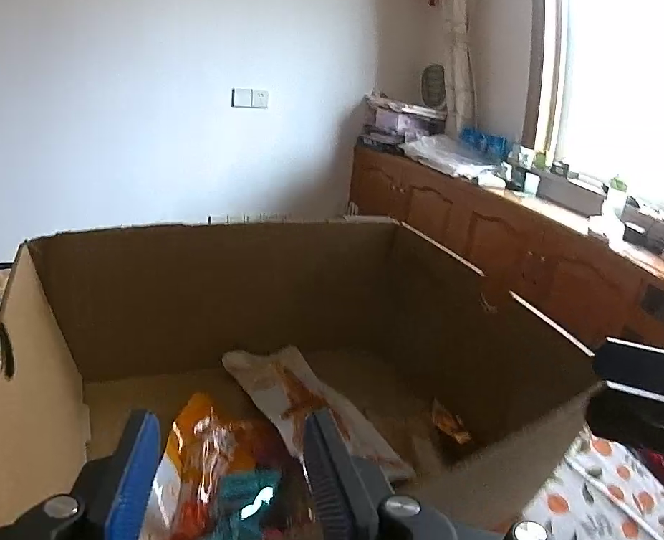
[request] Which is farther away in this picture, the point at (29, 283) or the point at (143, 333)?
[reply] The point at (143, 333)
[request] i need the depth for the point at (18, 191)
I need it in m.
[reply] Approximately 1.46 meters
[request] The point at (523, 241) and the point at (511, 373): which of them is farther from the lens?
[reply] The point at (523, 241)
[request] What's the distance between the point at (143, 333) and the point at (29, 283)? I need it in m.
[reply] Approximately 0.10 meters
[request] depth of the point at (43, 153)
I need it in m.
[reply] Approximately 1.47 meters
[request] dist the point at (18, 191) to the point at (511, 373)? I need it in m.
[reply] Approximately 1.87 meters
[request] How far is the point at (43, 153) located from the point at (178, 123)? I need it in m.
[reply] Approximately 0.59 meters
